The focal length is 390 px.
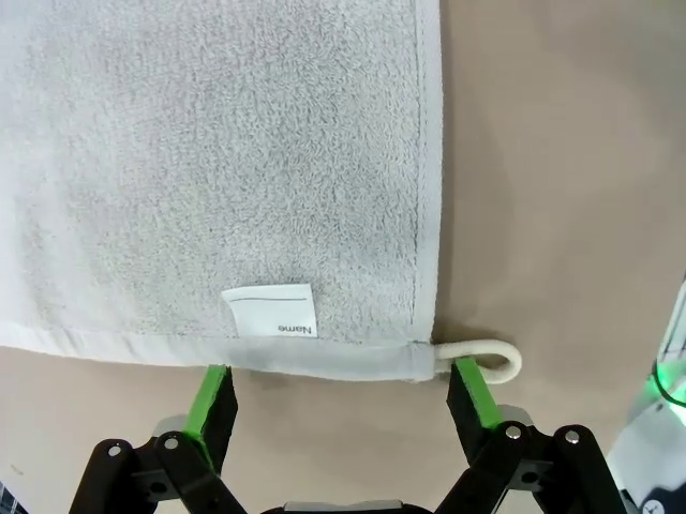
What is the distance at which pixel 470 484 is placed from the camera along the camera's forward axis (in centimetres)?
7.6

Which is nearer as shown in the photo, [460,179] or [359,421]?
[460,179]

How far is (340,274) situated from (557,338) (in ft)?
0.30

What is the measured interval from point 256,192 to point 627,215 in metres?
0.13

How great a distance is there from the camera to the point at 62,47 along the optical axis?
103mm

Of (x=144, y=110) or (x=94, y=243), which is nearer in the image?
(x=144, y=110)

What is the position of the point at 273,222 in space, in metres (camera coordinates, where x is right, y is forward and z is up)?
(-0.022, 0.127, 0.014)

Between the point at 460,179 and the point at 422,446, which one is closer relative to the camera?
the point at 460,179

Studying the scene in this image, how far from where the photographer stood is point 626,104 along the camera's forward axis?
0.323 ft

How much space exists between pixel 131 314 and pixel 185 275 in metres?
0.04

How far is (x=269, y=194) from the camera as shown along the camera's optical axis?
0.404 ft

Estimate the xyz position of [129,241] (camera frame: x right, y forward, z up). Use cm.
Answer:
(-8.1, 13.4, 0.9)

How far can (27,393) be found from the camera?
0.613 ft

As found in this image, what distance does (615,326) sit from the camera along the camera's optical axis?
0.13 metres

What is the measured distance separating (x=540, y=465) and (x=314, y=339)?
0.297 ft

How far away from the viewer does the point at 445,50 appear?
3.96 inches

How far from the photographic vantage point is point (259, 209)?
0.411 ft
